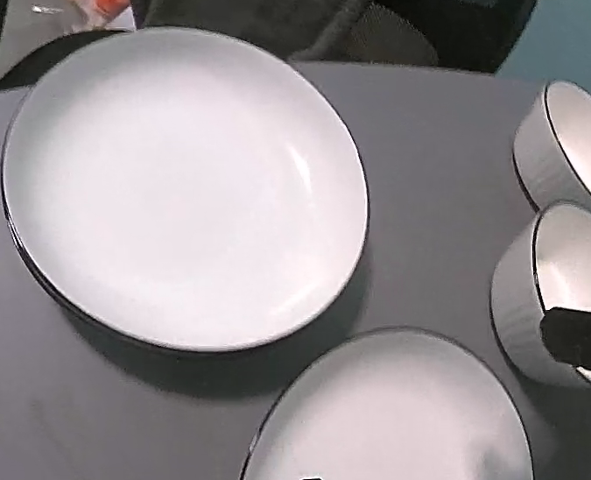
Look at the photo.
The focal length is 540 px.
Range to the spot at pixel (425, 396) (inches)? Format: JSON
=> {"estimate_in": 10.4}
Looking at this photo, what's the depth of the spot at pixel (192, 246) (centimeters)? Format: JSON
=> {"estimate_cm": 25.6}
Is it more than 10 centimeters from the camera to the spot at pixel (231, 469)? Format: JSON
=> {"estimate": true}
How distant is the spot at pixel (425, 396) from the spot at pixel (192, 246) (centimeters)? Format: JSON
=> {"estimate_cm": 14.0}
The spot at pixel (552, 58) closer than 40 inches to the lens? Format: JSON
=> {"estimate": true}
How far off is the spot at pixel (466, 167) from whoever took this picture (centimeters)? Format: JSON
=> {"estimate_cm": 36.2}
